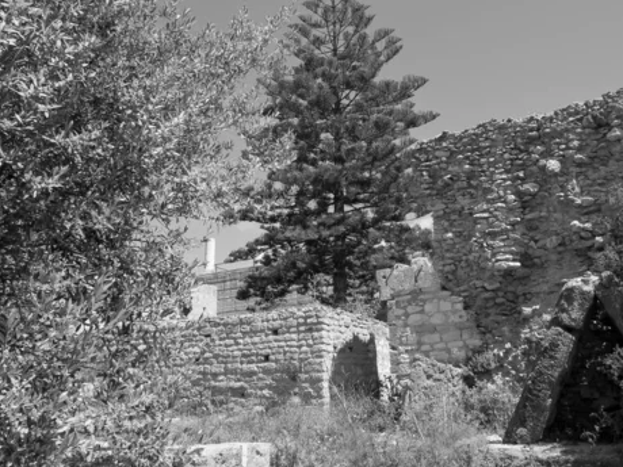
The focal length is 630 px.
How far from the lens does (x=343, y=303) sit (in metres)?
16.9

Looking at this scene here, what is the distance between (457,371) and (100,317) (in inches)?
298

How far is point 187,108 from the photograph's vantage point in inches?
154

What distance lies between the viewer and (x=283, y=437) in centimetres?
762

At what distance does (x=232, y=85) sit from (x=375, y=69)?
47.7 ft

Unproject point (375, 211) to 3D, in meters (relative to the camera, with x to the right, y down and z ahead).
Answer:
(1.78, -0.60, 17.31)

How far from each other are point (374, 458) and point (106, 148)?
4.30 metres

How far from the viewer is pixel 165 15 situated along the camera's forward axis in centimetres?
433

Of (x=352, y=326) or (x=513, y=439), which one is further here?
(x=352, y=326)

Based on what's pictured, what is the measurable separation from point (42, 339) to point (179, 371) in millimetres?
876

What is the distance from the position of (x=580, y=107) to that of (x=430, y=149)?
2577 mm

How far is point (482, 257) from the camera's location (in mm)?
10093

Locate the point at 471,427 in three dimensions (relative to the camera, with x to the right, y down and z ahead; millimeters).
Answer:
(1898, 2286, 7445)

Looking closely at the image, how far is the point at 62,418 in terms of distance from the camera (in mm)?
2778

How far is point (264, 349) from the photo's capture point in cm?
1081

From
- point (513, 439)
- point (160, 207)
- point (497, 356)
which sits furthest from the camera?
point (497, 356)

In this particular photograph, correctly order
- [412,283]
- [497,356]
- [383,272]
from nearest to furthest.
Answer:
[497,356], [412,283], [383,272]

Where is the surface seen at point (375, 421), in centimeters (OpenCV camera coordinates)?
(86, 250, 846)

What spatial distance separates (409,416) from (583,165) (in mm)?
4780

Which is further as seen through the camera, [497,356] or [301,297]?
[301,297]

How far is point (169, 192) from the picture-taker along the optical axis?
3.65m

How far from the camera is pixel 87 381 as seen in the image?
286 centimetres

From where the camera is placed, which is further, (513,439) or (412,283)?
(412,283)
